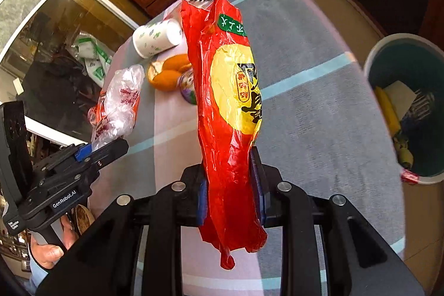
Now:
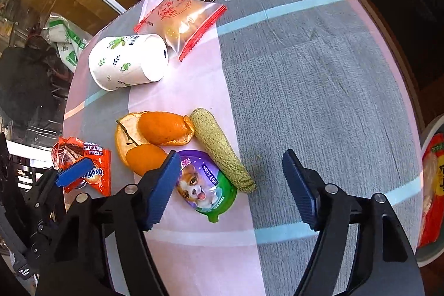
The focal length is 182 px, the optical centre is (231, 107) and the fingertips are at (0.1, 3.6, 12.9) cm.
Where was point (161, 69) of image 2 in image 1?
[178, 37]
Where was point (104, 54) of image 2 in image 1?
[143, 30]
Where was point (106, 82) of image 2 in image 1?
[143, 48]
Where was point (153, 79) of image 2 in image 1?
[173, 43]
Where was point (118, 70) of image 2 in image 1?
[152, 38]
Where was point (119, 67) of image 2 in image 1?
[153, 36]
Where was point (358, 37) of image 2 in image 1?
out of view
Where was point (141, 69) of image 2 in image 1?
[166, 35]
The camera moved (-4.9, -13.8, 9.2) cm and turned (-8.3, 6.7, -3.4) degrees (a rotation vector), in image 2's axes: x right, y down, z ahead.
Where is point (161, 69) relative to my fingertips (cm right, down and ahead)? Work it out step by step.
Match in image 1: (178, 37)
Lens distortion: too large to triangulate
Estimated depth ≈ 19.4 cm
Right of the camera ≈ -8.0 cm
Down from the camera ≈ -4.3 cm
From the fingertips = (right, down, depth) − fingertips = (-8.0, -4.3, 19.4) − (0.1, 3.6, 12.9) = (-8.1, -7.9, 6.5) cm
Between the fingers? no
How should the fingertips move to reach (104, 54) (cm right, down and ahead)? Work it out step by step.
Match in image 1: (143, 30)
Lens distortion: too large to triangulate
Estimated depth ≈ 16.0 cm
Right of the camera ≈ -14.1 cm
Down from the camera ≈ -5.9 cm
From the fingertips = (right, down, depth) − fingertips = (-14.1, -5.9, 16.0) − (0.1, 3.6, 12.9) = (-14.2, -9.5, 3.1) cm
Between the fingers? no
